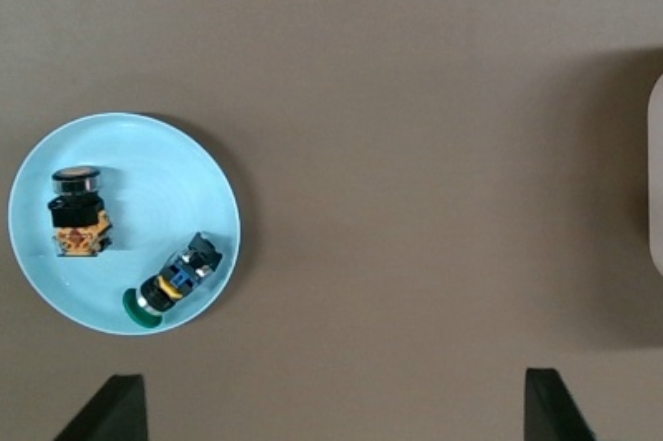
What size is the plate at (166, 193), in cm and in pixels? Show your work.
Physical size ≈ 18.5 cm
Edges: (9, 223), (239, 223)
Apparent size = 239 − 9 = 230 px
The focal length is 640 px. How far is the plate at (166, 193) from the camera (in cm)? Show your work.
Distance from the camera = focal length × physical size / apparent size = 640 × 18.5 / 230 = 51.5 cm
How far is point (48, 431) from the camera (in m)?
0.56
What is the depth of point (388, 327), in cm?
54.7
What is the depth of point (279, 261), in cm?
53.6
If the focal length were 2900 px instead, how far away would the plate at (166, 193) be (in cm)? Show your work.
Distance from the camera = focal length × physical size / apparent size = 2900 × 18.5 / 230 = 233.3 cm
